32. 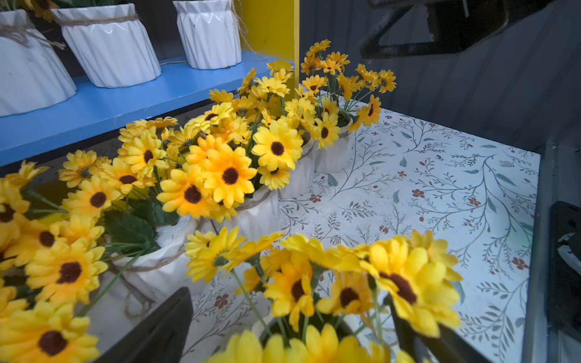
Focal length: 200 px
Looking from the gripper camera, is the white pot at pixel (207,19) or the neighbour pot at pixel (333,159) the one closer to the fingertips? The neighbour pot
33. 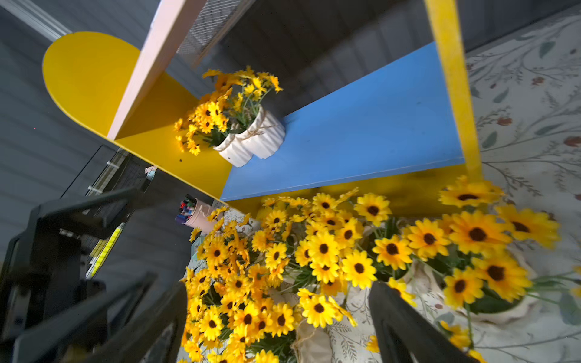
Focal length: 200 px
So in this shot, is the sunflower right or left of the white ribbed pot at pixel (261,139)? Right
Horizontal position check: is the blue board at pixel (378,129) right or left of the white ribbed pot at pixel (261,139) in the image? Right
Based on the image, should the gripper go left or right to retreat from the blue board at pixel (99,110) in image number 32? Right
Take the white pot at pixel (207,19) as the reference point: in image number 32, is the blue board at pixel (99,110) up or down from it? Down
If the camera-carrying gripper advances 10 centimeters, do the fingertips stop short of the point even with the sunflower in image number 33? Nope
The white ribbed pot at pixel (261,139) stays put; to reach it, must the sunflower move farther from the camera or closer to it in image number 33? Farther
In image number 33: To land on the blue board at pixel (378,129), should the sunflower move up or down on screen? Up
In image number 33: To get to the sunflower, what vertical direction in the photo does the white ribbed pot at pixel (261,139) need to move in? Down
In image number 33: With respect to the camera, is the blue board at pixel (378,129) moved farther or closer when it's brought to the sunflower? Closer
